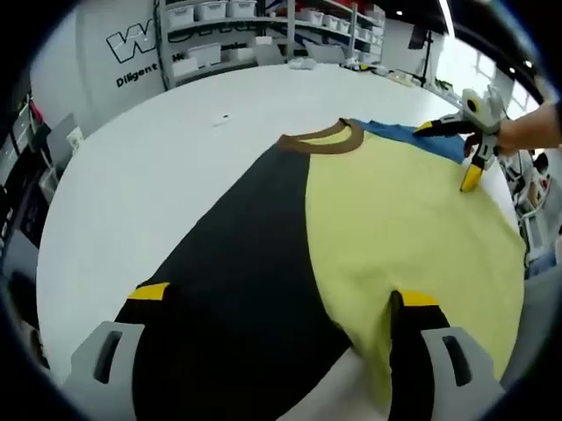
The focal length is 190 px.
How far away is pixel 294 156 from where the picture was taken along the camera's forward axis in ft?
0.67

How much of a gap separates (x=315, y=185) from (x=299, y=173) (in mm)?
23

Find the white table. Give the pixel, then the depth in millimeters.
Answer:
(167, 149), 230 millimeters

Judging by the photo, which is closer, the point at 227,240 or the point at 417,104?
the point at 227,240

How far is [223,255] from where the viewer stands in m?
0.13

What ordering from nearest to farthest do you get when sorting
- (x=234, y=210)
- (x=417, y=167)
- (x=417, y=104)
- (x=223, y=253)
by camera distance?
(x=223, y=253) → (x=234, y=210) → (x=417, y=167) → (x=417, y=104)

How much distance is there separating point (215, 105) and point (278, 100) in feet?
0.45

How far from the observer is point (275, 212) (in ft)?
0.51

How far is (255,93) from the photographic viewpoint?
0.39m

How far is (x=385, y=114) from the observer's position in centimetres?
34.0

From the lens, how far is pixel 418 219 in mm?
153

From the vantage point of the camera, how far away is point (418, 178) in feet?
0.63

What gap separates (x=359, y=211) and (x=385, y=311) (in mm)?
88

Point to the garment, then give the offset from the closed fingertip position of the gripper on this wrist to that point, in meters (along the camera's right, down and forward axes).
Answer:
[351, 228], offset (0.057, -0.035, 0.020)

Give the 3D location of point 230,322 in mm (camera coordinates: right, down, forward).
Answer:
(-34, 71, 98)

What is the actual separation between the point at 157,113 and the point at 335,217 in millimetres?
506

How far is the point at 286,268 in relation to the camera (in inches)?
4.90

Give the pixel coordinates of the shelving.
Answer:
(255, 35)

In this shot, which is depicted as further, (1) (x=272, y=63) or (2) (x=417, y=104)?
(1) (x=272, y=63)

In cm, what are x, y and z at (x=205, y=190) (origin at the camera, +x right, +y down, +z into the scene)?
(-8.0, -1.9, 17.4)
